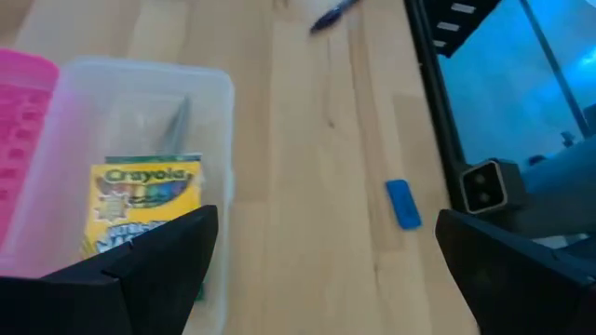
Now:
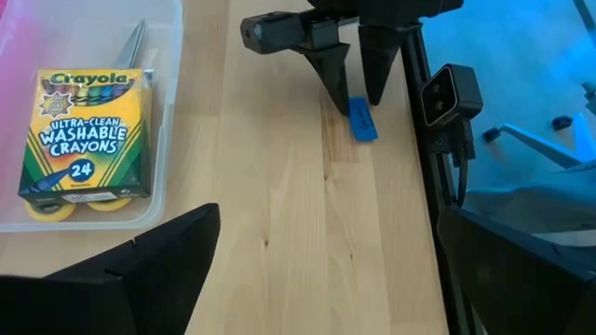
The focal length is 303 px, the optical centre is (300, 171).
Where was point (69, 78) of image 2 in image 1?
[125, 175]
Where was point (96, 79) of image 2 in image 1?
[153, 175]
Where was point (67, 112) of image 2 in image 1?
[125, 215]
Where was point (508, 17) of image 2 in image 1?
[490, 60]
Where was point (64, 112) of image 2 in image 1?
[122, 215]
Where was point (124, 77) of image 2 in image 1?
[182, 172]
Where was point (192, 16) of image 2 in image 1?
[234, 90]
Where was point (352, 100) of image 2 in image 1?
[395, 187]
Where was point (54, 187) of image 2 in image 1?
hidden
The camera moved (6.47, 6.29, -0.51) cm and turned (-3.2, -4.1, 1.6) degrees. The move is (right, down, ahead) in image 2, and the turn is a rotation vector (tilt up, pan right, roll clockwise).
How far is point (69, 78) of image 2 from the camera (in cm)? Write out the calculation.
Same point in image 1: (125, 175)
Lens distortion: small
With the camera's turn undone = (125, 175) rotated by (3.2, 4.1, -1.6) degrees = (153, 163)
Shift in y = 163 − 78 = 85 px
Pixels from centre = 163 − 171 = -8 px
Depth = (focal length × move down − pixels from centre × move ahead) / shift = (303 × 6.29 − (-8) × (-0.51)) / 85 = (1905.87 − 4.08) / 85 = 1901.79 / 85 = 22.4 cm
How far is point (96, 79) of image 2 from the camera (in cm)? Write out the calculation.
Same point in image 1: (153, 175)
Lens distortion: small
With the camera's turn undone = (153, 175) rotated by (3.2, 4.1, -1.6) degrees = (179, 162)
Shift in x = 179 − 96 = 83 px
Pixels from centre = 179 − 300 = -121 px
Depth = (focal length × move right − pixels from centre × move ahead) / shift = (303 × 6.47 − (-121) × (-0.51)) / 83 = (1960.41 − 61.71) / 83 = 1898.7 / 83 = 22.9 cm
